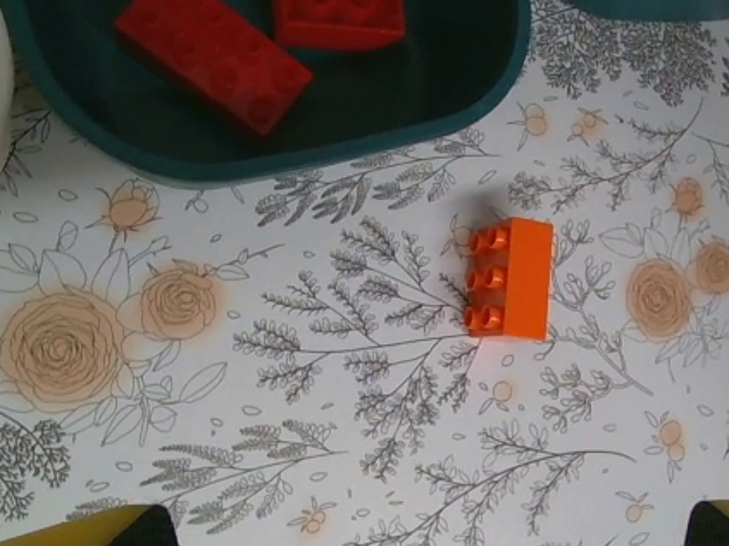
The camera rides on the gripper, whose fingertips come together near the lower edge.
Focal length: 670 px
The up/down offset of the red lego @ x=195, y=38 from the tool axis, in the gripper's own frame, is 4.8 cm up.
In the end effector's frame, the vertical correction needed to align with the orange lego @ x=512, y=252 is 3.1 cm down.
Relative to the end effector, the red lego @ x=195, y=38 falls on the left.
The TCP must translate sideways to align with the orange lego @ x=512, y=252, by 3.5 cm to the right.
